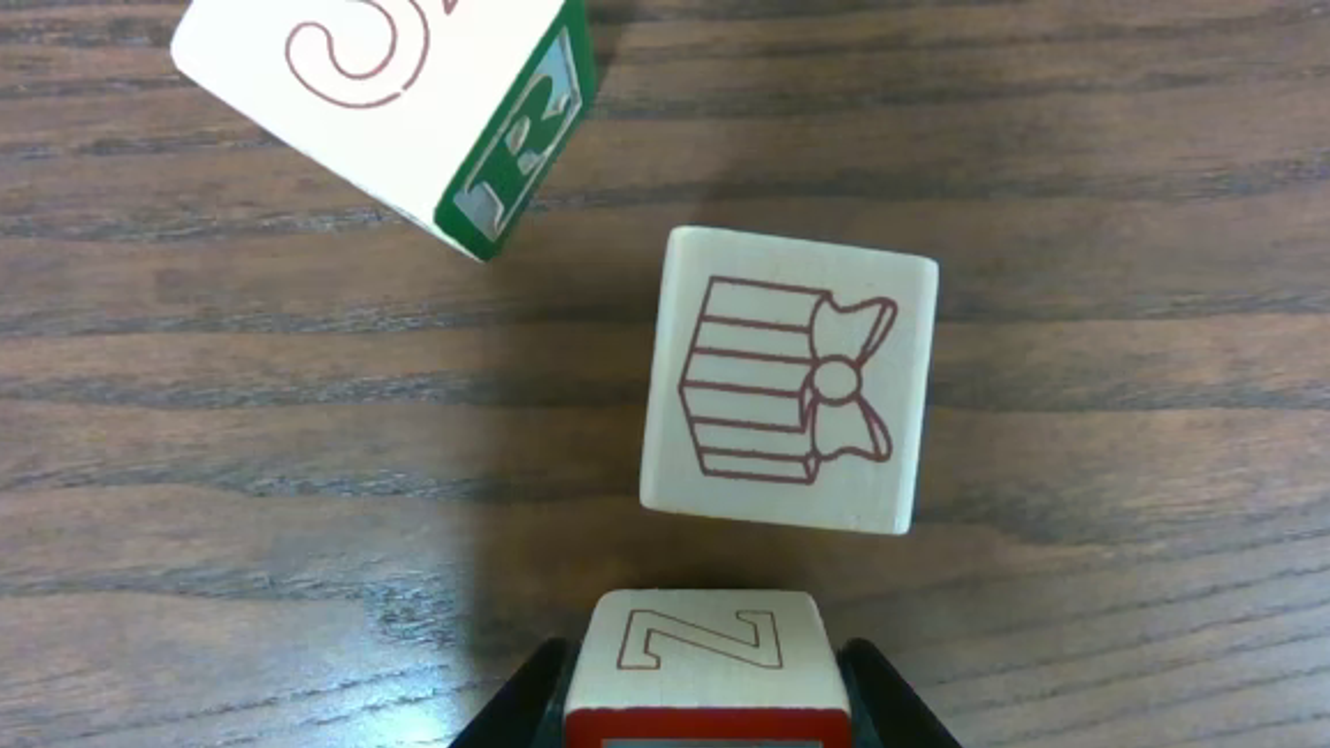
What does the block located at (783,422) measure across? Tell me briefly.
2.9 cm, roughly.

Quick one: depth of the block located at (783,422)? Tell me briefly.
Somewhere near 7.9 cm.

